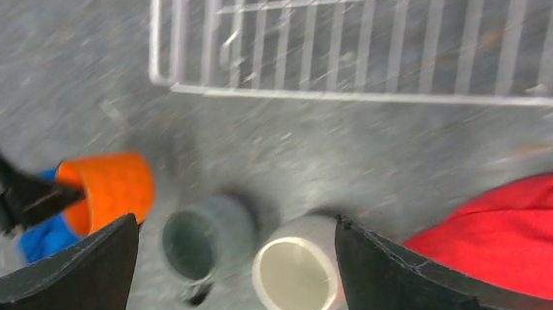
Relative to the gripper, the dish rack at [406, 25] is on the right.
The TCP must translate sideways to align with the orange mug, by 13.1 cm left.
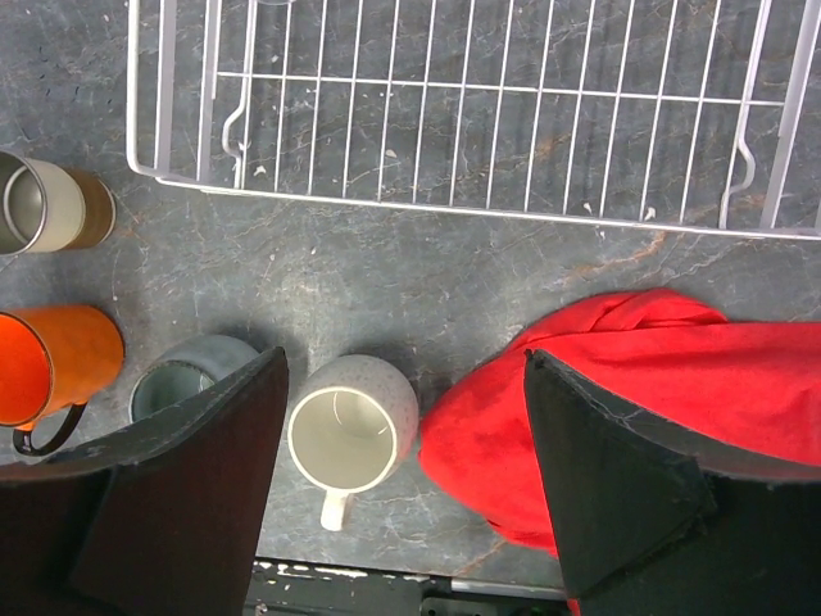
Relative to the gripper, the tan cup at [58, 208] is on the left.
The TCP must translate sideways to align with the orange mug, by 26.6 cm left.
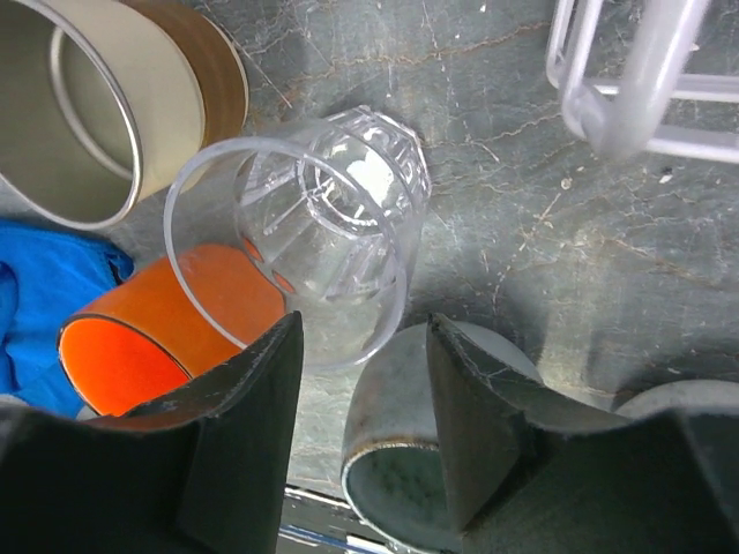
Relative to the gripper, the orange mug is on the left.
The TCP must translate sideways to align with the blue cloth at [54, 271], by 22.3 cm left.
